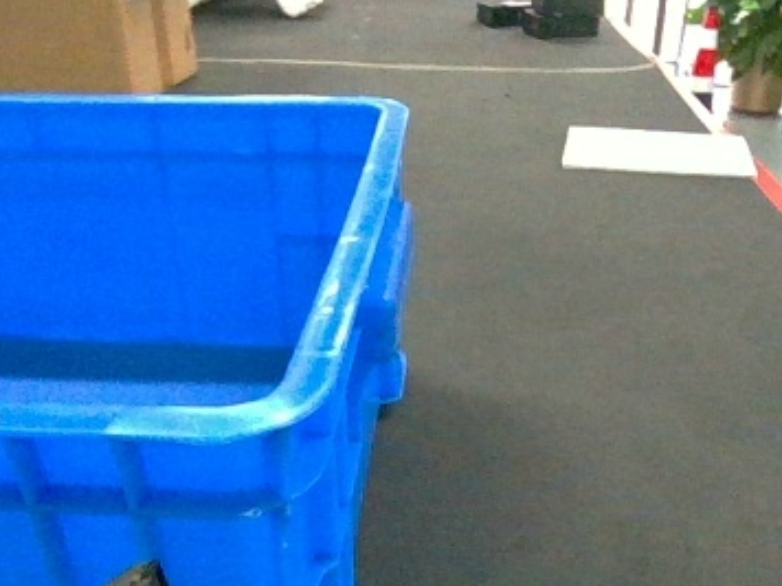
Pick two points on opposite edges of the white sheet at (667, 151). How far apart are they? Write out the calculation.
Real size: about 21.8 cm
Endpoints: (563, 147), (752, 156)
Apparent size = sqrt((752 - 563)^2 + (156 - 147)^2) = 189 px
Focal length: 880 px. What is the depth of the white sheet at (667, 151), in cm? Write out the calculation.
Distance = focal length * real size / apparent size = 880 * 21.8 / 189 = 101.5 cm
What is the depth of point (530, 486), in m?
0.481
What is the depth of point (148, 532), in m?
0.242
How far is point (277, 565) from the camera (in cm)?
25.4
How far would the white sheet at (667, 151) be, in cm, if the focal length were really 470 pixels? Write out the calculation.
Distance = focal length * real size / apparent size = 470 * 21.8 / 189 = 54.2 cm
